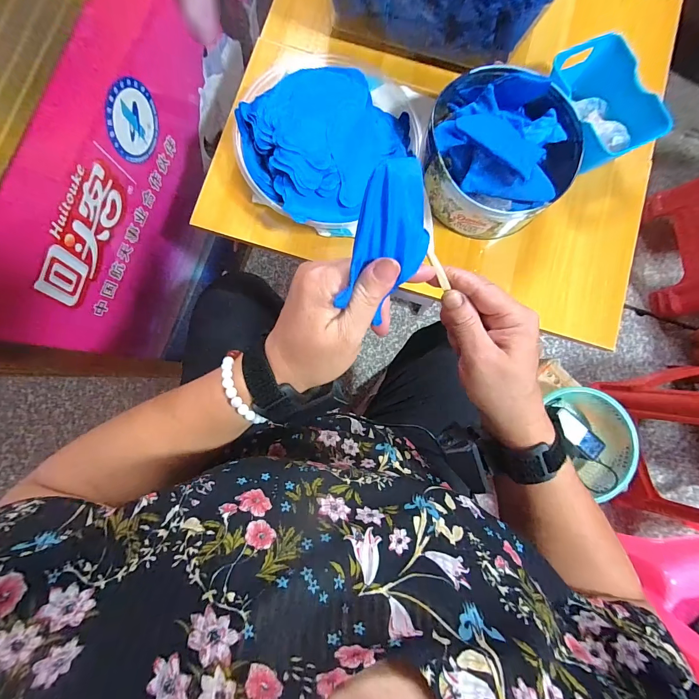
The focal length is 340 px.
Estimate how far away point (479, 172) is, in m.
0.387
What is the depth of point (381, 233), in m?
0.211
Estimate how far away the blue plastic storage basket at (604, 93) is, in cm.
45.2
